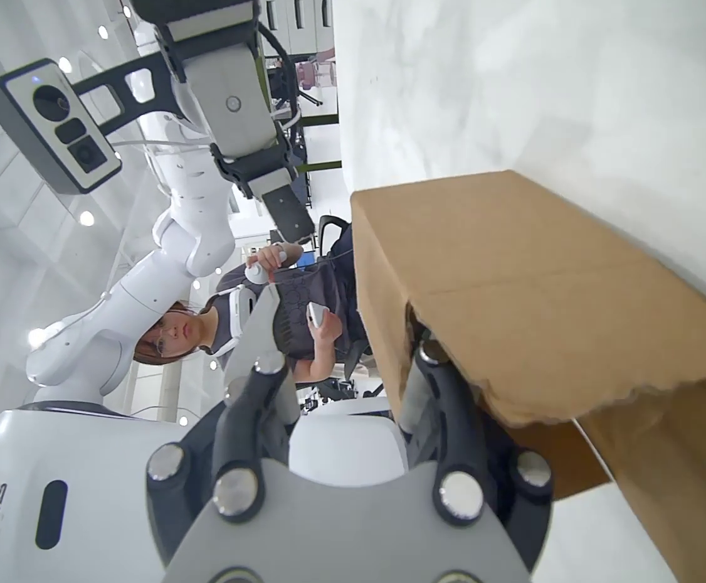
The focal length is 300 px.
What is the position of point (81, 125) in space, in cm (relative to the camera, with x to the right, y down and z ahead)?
(-15.2, -9.2, 15.5)

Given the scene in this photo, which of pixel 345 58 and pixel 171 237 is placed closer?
pixel 345 58

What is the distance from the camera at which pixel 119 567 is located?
311 millimetres

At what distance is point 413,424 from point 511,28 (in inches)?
6.36

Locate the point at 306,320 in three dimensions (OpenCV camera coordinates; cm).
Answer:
(-14.0, 8.3, 89.1)

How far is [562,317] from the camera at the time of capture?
70 millimetres

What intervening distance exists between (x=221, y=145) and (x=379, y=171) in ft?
0.70

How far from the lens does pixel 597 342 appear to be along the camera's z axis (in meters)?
0.07

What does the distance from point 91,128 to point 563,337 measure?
0.24m

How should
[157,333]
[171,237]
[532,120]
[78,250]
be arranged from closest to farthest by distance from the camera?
[532,120] < [171,237] < [157,333] < [78,250]

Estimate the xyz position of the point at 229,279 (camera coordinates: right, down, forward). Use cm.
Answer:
(-39.5, -4.2, 95.7)

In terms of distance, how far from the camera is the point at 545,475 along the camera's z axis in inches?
2.51

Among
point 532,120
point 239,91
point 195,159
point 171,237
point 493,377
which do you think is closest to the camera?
point 493,377

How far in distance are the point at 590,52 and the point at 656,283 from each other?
3.06 inches

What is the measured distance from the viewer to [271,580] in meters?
0.05

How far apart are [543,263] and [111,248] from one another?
6016 millimetres

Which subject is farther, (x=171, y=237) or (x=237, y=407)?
(x=171, y=237)

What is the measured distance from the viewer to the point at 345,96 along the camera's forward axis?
433mm

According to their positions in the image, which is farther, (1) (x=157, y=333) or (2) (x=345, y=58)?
(1) (x=157, y=333)

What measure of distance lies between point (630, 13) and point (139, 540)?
557mm

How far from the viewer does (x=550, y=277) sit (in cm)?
8.2

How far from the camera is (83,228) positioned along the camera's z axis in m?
4.20

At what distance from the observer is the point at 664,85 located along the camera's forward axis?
68mm
